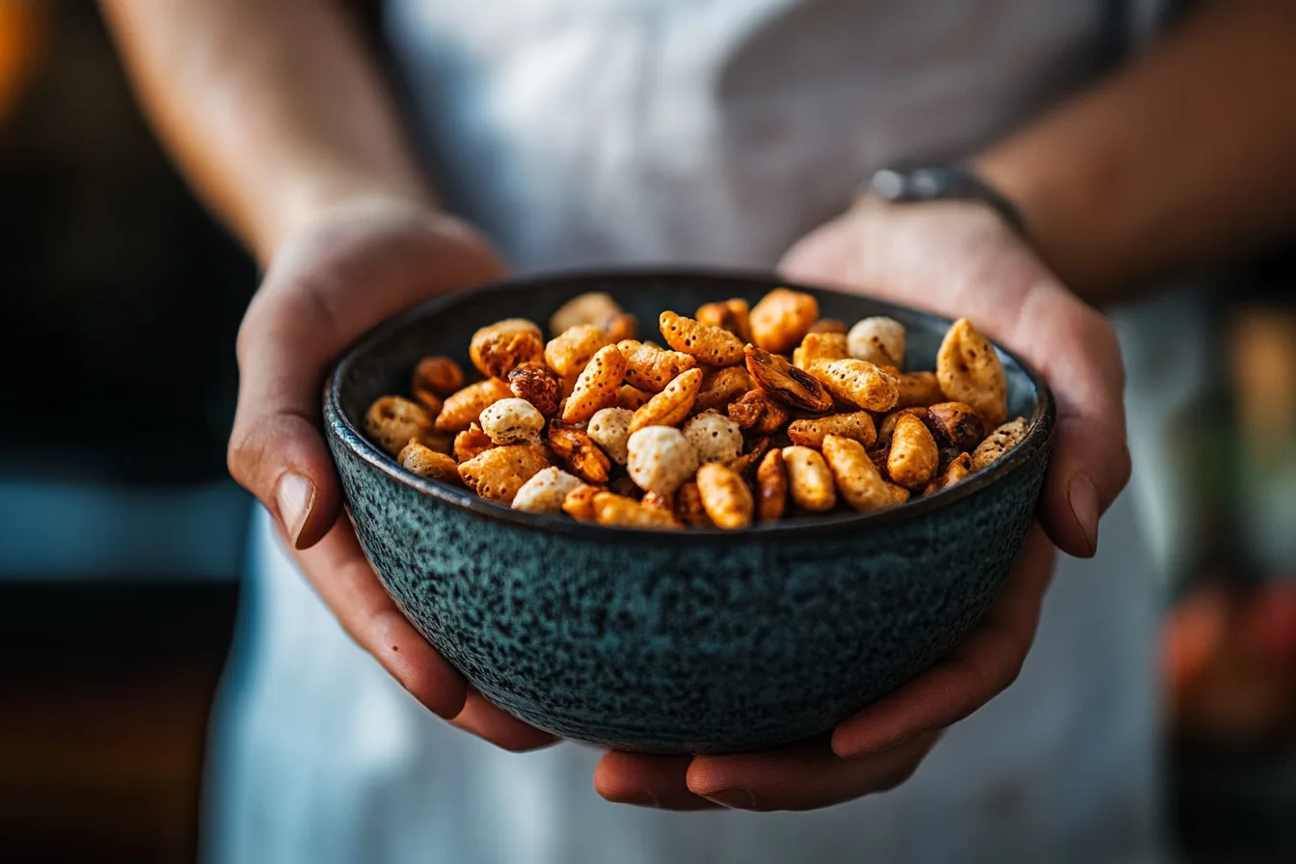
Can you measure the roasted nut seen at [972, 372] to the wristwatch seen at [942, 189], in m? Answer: 0.129 meters
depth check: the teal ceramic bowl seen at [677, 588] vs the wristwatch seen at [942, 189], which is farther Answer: the wristwatch
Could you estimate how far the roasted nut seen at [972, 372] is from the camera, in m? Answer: 0.446 meters
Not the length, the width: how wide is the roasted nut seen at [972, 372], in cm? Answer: 1.6 centimeters
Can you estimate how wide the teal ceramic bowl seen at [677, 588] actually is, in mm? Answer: 136 millimeters
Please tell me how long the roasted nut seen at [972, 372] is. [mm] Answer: 27 millimeters
